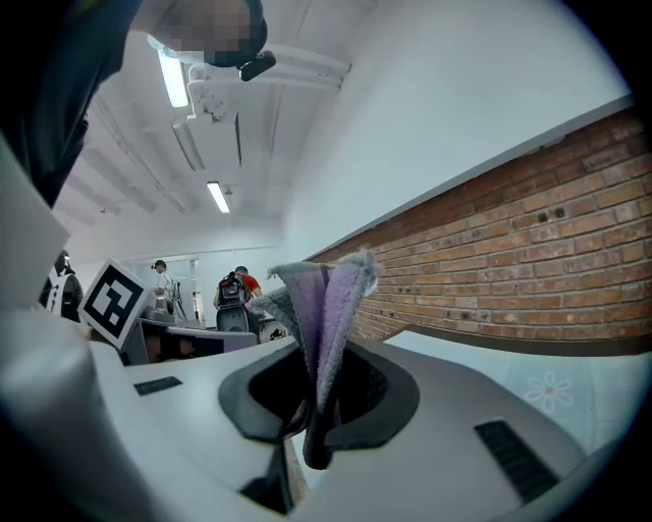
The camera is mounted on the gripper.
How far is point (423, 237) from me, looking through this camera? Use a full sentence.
From the viewpoint of this photo, point (423, 237) is 746 mm away.
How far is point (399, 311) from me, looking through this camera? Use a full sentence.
From the viewpoint of this photo, point (399, 311) is 929 mm away.
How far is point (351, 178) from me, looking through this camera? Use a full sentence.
From the viewpoint of this photo, point (351, 178) is 1058 mm away.
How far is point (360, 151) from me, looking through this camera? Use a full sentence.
From the viewpoint of this photo, point (360, 151) is 922 mm away.
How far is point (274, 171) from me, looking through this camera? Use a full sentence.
From the viewpoint of this photo, point (274, 171) is 2556 mm away.
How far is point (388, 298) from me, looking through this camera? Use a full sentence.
From the viewpoint of this photo, point (388, 298) is 1021 mm away.
